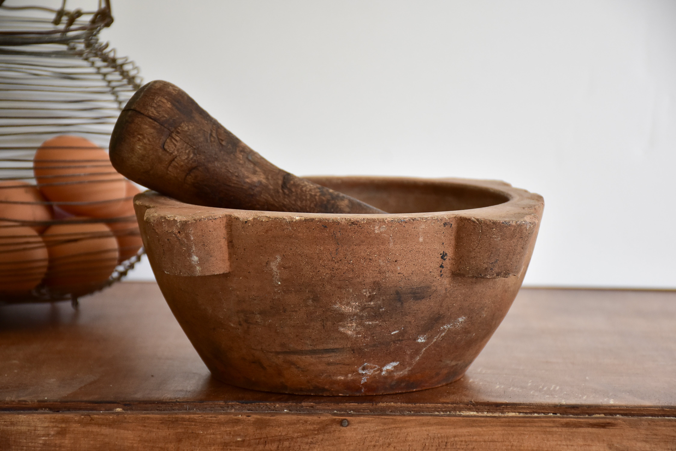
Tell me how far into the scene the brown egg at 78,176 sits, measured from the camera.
51.2 cm

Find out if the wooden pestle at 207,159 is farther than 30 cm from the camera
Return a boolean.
true

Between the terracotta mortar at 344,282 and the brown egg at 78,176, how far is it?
22.1 cm

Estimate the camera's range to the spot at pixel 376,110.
66.0 cm

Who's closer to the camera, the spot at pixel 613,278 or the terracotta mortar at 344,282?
the terracotta mortar at 344,282

